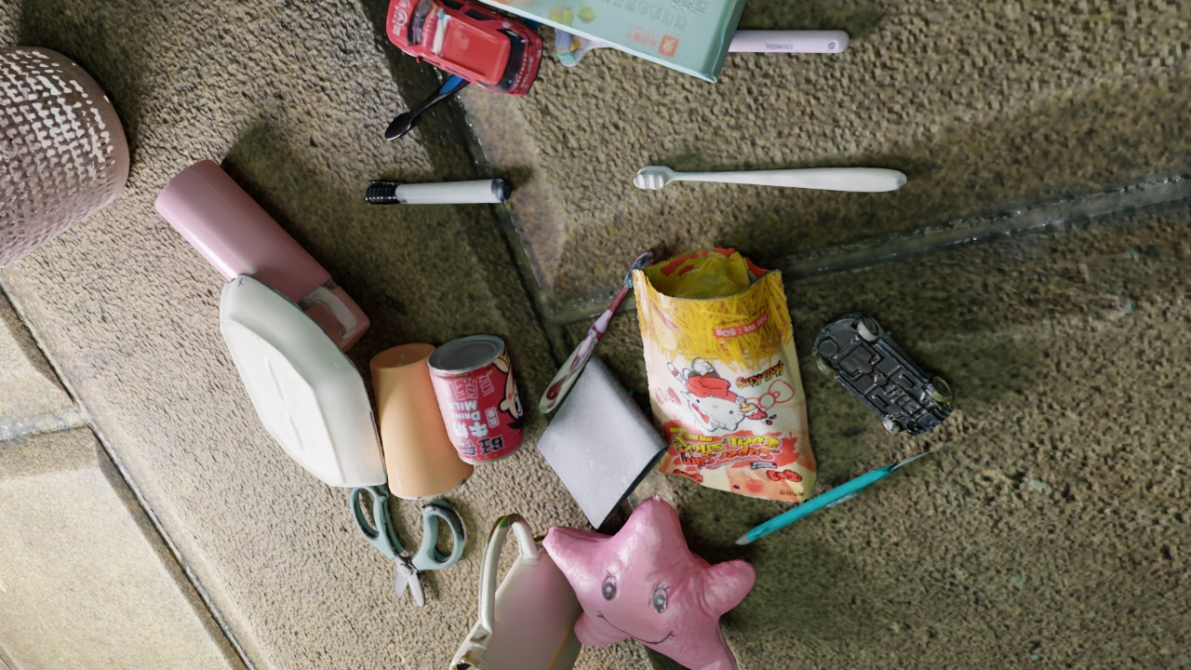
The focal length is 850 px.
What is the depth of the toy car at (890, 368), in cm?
59.0
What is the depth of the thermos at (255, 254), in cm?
73.7
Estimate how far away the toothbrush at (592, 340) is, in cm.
68.1
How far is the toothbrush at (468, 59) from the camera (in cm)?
61.6
